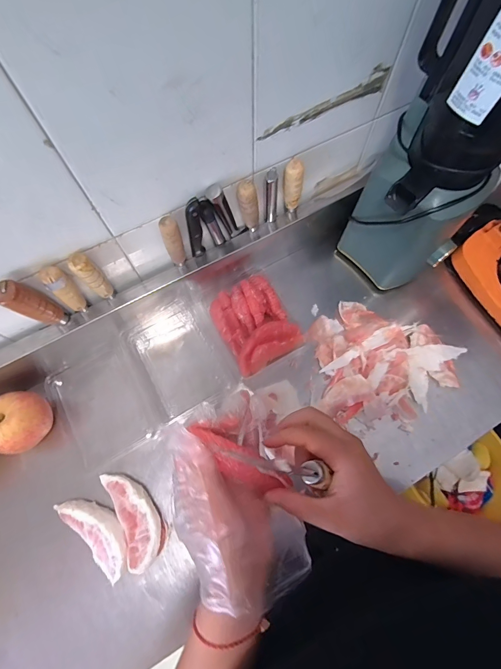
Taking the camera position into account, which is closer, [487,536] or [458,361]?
[487,536]

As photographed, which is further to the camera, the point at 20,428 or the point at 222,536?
the point at 20,428

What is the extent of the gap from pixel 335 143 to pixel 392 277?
233mm

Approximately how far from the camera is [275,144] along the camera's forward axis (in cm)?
41.4

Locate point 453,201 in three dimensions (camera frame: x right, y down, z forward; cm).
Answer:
(26.0, -17.0, 42.0)

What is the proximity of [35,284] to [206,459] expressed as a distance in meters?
0.312

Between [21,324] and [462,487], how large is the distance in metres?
1.215

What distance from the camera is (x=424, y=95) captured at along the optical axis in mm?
386

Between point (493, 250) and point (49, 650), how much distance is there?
891mm

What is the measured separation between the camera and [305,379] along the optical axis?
532mm

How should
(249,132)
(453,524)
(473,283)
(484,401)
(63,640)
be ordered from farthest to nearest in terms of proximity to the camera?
(473,283), (484,401), (63,640), (249,132), (453,524)

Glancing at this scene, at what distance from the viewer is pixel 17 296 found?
1.198 ft

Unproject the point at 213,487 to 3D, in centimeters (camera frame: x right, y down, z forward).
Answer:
(-2.7, 11.1, 23.9)

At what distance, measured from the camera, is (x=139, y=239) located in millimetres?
431

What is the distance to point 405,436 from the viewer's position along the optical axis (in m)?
0.502

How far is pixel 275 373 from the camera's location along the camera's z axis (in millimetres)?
540

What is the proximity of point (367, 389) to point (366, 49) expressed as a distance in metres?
0.427

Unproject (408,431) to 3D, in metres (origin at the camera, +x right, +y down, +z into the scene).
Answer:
(0.243, 0.149, 0.504)

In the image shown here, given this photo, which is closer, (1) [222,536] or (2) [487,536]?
(1) [222,536]

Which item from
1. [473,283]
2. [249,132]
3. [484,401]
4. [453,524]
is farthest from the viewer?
[473,283]

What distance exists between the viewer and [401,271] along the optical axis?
554 millimetres

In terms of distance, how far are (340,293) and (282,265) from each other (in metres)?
0.136

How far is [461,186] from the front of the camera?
0.406 metres
